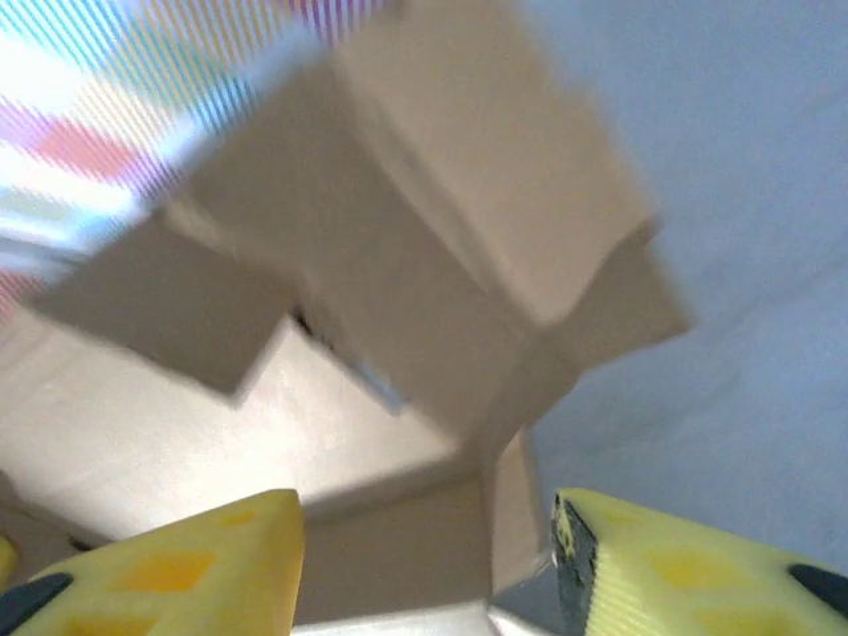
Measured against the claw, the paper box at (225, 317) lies left.
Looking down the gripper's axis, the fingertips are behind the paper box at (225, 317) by 10.1 centimetres.
